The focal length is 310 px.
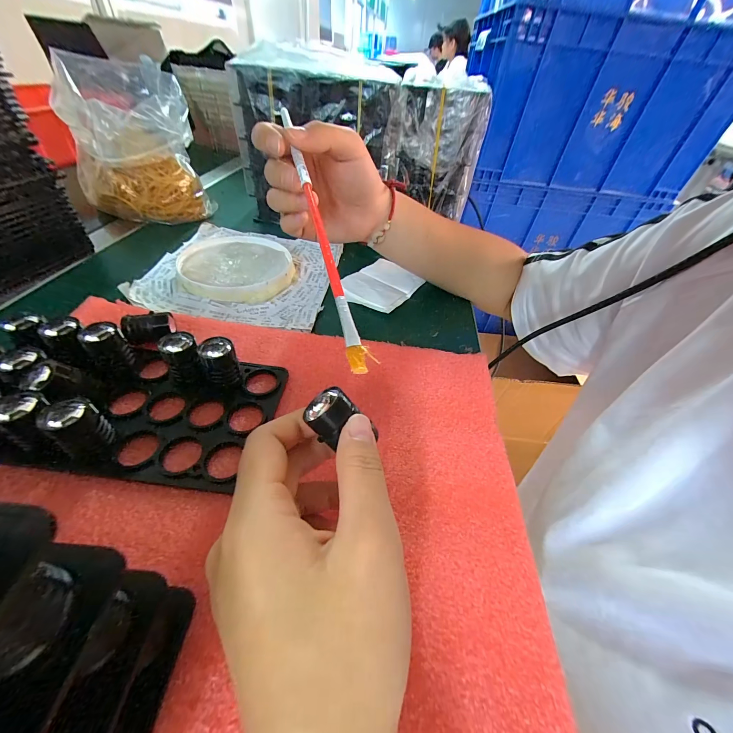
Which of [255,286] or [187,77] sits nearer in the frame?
[255,286]

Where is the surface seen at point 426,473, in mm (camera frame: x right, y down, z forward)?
(38, 68, 197)

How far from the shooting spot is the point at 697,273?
191mm

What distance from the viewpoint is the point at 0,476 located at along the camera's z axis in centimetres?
17.5

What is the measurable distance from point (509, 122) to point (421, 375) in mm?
716

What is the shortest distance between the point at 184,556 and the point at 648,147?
3.431ft

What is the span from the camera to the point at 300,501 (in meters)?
0.156

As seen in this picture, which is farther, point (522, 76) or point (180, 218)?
point (522, 76)

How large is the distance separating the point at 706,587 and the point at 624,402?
0.366 ft

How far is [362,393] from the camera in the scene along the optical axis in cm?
24.0

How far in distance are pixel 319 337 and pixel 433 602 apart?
0.206m

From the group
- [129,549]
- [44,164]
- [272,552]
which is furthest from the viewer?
[44,164]

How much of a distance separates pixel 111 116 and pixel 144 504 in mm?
413

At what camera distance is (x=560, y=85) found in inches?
24.49

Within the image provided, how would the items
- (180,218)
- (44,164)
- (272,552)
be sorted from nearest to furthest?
(272,552), (44,164), (180,218)

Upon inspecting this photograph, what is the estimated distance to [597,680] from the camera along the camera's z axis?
17.2 centimetres

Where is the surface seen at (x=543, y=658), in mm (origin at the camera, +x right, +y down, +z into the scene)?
(79, 130, 137)

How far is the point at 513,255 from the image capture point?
0.348m

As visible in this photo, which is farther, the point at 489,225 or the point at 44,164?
the point at 489,225

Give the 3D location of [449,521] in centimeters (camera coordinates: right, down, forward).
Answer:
(4.8, 8.9, 17.8)

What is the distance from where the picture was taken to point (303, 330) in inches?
11.44

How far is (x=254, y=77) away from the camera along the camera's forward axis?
1.146 ft

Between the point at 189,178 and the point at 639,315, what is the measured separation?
521mm
